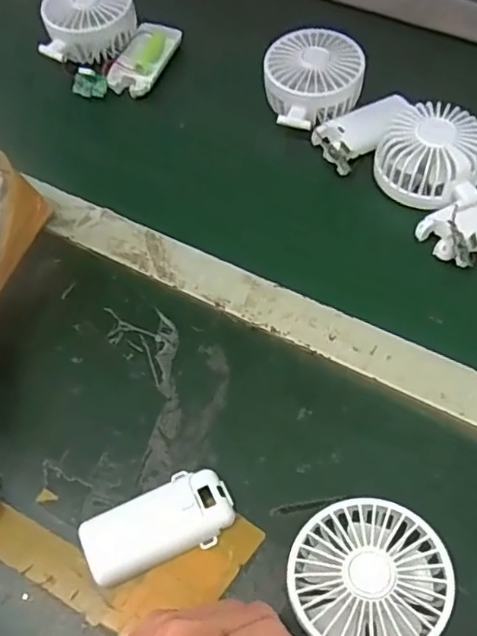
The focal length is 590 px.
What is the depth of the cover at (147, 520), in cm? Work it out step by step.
Endpoints: (83, 554), (231, 496)
Physical size ≈ 10.1 cm
Size in pixels = sqrt((231 - 83)^2 + (554 - 496)^2) = 159 px
Depth = focal length * physical size / size in pixels = 590 * 10.1 / 159 = 37.5 cm
